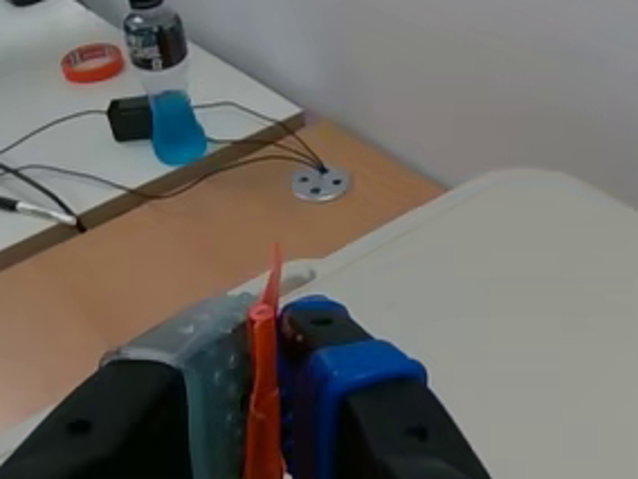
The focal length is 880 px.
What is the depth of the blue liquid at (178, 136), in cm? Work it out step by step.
Real size ≈ 9.1 cm
Edge pixels: (178, 93), (178, 165)
Apparent size = 165 − 93 = 72 px
Distance = focal length × real size / apparent size = 880 × 9.1 / 72 = 111.2 cm
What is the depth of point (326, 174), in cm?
110.4
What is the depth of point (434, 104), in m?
0.994
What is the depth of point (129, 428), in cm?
9.0
